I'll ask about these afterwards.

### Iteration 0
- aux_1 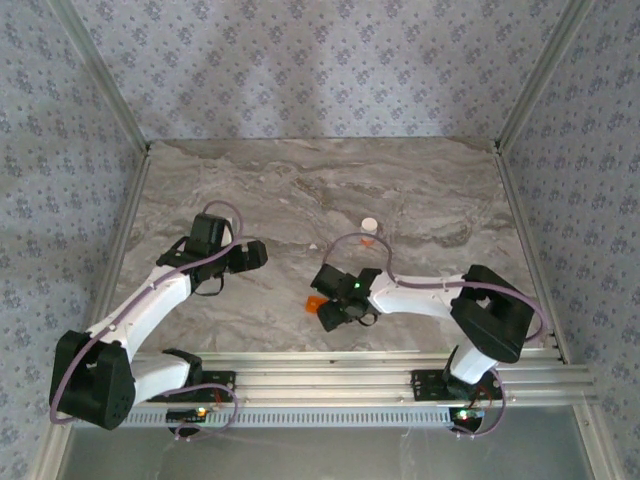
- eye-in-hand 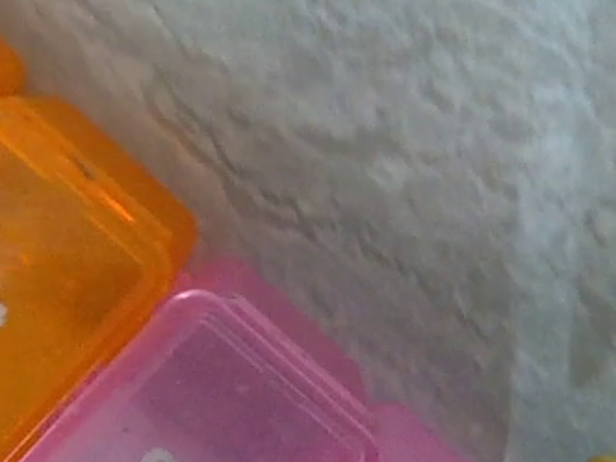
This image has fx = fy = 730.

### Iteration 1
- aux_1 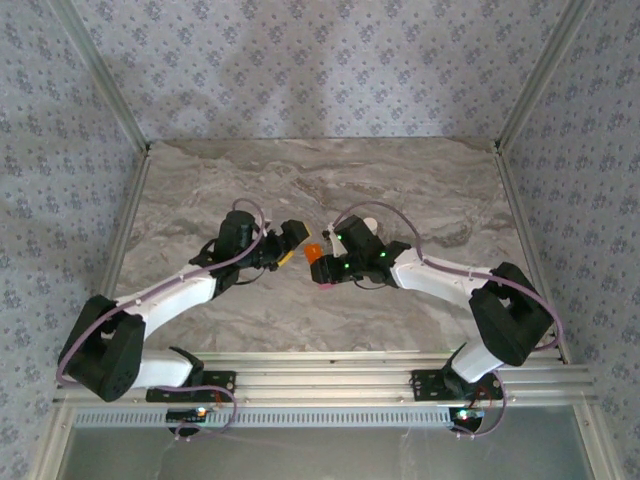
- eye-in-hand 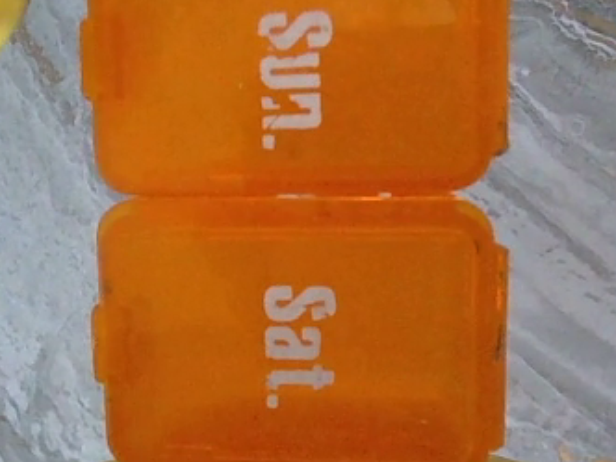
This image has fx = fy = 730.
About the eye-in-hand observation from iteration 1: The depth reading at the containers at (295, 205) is sixty-nine millimetres.
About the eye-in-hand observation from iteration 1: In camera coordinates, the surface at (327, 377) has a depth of seventy millimetres.
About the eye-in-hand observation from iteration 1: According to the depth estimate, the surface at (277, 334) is seventy millimetres from the camera.
